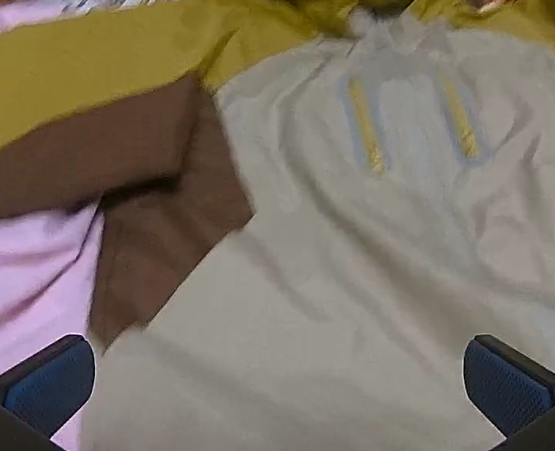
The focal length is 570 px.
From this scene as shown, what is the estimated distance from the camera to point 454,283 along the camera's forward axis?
1.177ft

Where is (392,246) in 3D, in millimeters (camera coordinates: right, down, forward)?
(80, 15, 403)

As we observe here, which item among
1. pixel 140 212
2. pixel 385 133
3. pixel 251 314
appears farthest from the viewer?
pixel 385 133

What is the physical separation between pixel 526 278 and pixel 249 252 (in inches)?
7.89

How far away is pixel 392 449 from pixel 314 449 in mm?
41

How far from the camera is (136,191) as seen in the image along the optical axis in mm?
457

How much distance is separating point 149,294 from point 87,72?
227 mm

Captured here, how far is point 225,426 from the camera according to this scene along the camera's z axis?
0.307 meters

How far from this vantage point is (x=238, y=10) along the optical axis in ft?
2.187

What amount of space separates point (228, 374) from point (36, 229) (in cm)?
16.0

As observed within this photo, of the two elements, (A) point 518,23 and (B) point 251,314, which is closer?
(B) point 251,314

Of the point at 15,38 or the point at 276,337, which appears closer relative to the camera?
the point at 276,337

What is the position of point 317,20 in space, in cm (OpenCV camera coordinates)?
(4.9, -25.1, 68.1)

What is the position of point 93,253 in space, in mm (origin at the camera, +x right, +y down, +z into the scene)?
(-129, 20, 395)

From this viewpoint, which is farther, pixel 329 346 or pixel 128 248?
pixel 128 248

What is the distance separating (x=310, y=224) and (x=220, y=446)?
20.3cm

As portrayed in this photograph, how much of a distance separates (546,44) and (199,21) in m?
0.403

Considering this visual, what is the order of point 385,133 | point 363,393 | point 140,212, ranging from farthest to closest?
1. point 385,133
2. point 140,212
3. point 363,393

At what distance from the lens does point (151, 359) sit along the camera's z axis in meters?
0.342

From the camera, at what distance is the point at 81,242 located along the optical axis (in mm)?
388

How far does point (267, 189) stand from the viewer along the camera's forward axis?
0.483 meters

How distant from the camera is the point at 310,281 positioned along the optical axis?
40.0 cm

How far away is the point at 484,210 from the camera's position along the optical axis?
455mm
